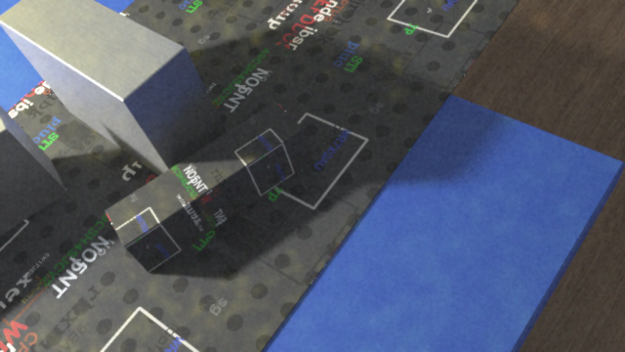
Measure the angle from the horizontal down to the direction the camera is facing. 53°
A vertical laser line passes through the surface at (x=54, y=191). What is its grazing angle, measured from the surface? 0°
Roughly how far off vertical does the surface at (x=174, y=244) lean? 0°
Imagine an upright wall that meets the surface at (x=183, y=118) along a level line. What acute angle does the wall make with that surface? 0°
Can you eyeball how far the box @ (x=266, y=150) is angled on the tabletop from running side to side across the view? 35°
